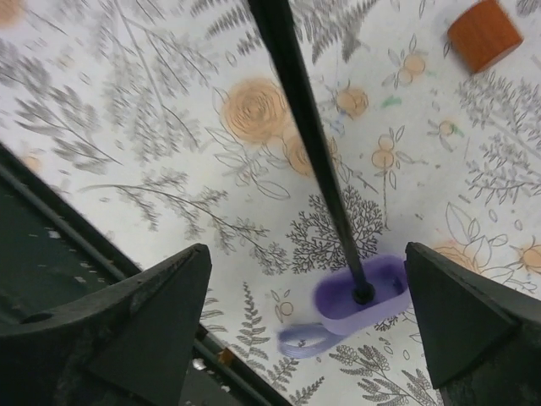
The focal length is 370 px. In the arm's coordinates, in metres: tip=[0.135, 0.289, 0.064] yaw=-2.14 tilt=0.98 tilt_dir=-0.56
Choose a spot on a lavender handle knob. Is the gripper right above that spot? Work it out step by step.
Lavender handle knob: pixel (314, 331)
Where the gripper would land: (310, 250)
Error right in the image ≈ 0.002 m
Error up in the image ≈ -0.045 m
Image right, in the arm's axes = (cos(yaw), sin(yaw)) = (cos(-2.14), sin(-2.14)) = (-0.539, -0.842)
Image up, in the arm's axes = (-sin(yaw), cos(yaw)) = (0.842, -0.539)
Move = error right × image right + error up × image up = 0.002 × (-0.539, -0.842) + (-0.045) × (0.842, -0.539) = (-0.039, 0.023) m
New position = tip + move = (0.135, 0.289) + (-0.039, 0.023) = (0.096, 0.312) m
Length of the move = √((-0.039)² + 0.023²) = 0.045 m
Lined up (within 0.02 m)? 0.045 ≥ 0.02, so no
